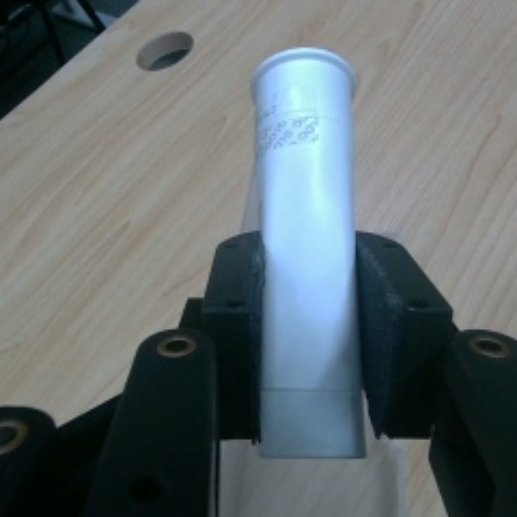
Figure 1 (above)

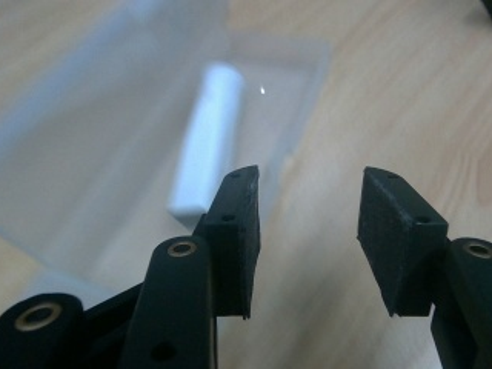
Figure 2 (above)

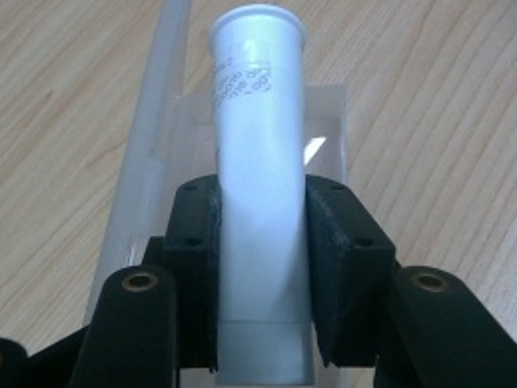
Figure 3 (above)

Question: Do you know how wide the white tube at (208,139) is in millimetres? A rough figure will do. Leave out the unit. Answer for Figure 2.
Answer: 24

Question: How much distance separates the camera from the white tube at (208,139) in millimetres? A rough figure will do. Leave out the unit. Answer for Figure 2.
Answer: 172

